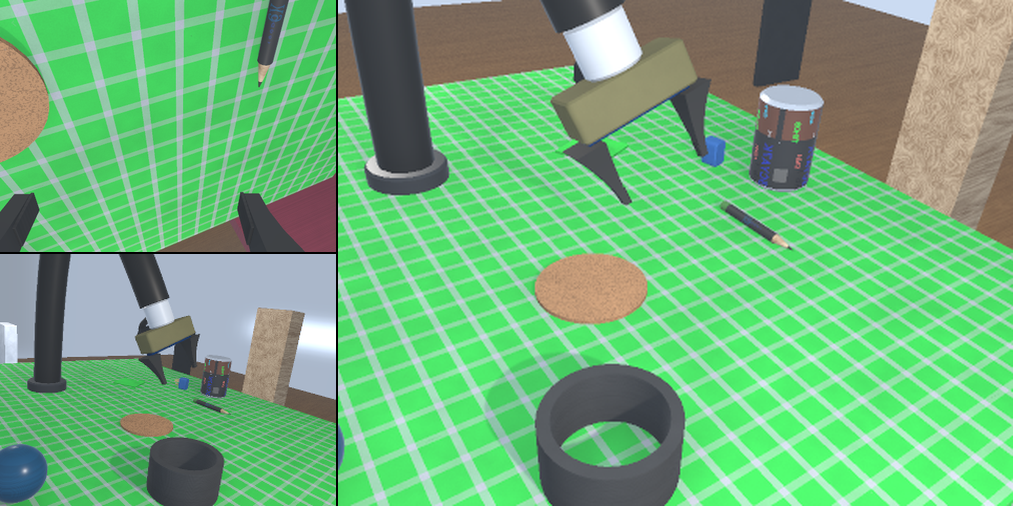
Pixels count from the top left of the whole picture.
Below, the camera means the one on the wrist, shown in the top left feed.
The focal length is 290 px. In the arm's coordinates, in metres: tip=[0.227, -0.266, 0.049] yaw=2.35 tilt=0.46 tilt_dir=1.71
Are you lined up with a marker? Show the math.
Marker: pixel (270, 35)
Spot straight below the gripper: (88, 66)
Error right in the image ~ 0.120 m
Error up in the image ~ 0.001 m
Image right, in the arm's axes = (cos(yaw), sin(yaw)) = (cos(2.35), sin(2.35)) = (-0.703, 0.711)
Image up, in the arm's axes = (-sin(yaw), cos(yaw)) = (-0.711, -0.703)
Move = error right * image right + error up * image up = 0.120 * (-0.703, 0.711) + 0.001 * (-0.711, -0.703) = (-0.085, 0.085) m
New position = tip + move = (0.227, -0.266) + (-0.085, 0.085) = (0.142, -0.181) m
Length of the move = sqrt((-0.085)**2 + 0.085**2) = 0.120 m
Lined up (within 0.02 m)? 0.120 >= 0.02, so no
